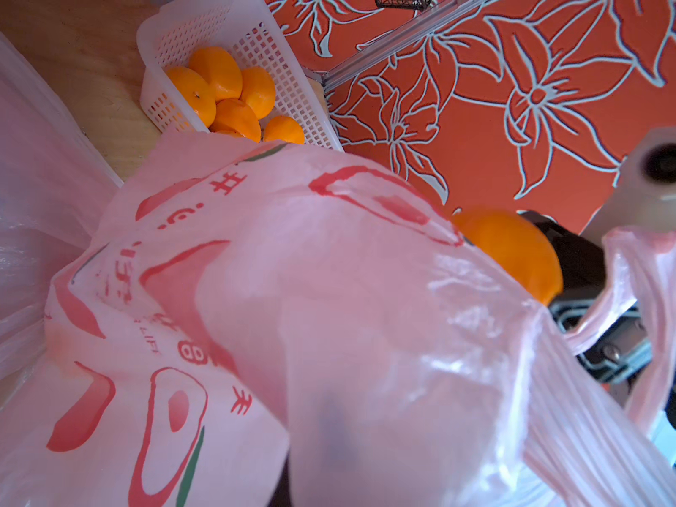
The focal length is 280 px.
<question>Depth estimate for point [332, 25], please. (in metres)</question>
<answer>0.609 metres</answer>
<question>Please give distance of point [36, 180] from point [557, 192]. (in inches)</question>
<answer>33.3 inches</answer>
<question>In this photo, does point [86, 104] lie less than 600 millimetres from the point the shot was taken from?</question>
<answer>Yes</answer>
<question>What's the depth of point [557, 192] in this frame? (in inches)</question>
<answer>25.3 inches</answer>
